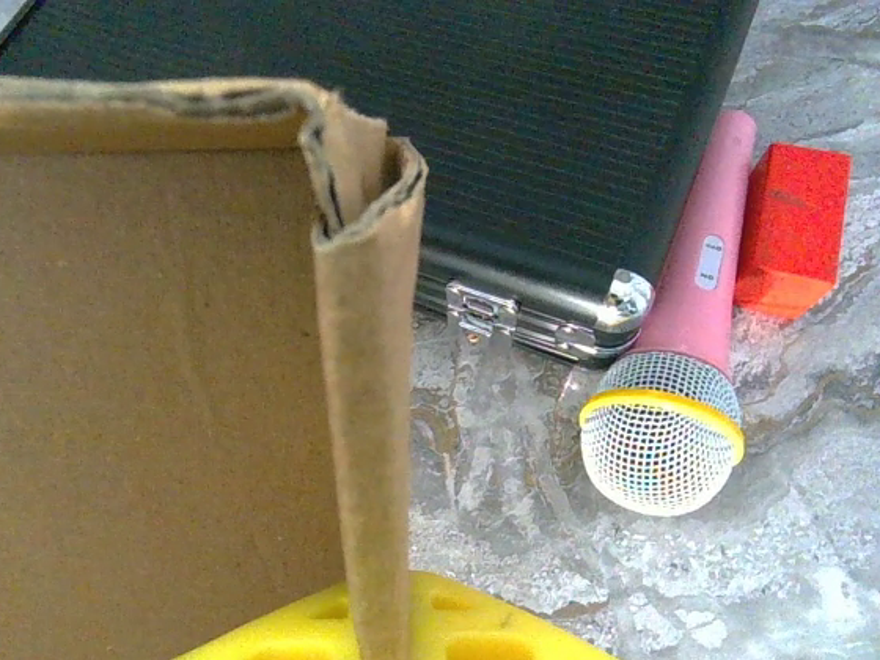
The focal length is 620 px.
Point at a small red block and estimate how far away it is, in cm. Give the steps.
Pixel: (795, 205)
Opposite edges: (781, 318), (803, 149)
Apparent span = √((803 - 781)² + (318 - 149)²) = 170 px
Physical span ≈ 6.6 cm
Depth = focal length · physical span / apparent span = 620 · 6.6 / 170 = 24.1 cm
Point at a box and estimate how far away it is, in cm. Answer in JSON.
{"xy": [115, 373], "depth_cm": 8.7}
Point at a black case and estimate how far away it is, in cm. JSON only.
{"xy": [558, 117], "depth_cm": 21.4}
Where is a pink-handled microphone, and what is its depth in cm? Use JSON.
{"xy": [663, 443], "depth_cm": 19.1}
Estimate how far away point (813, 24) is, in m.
0.295
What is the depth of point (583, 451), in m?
0.216
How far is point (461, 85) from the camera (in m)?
0.224
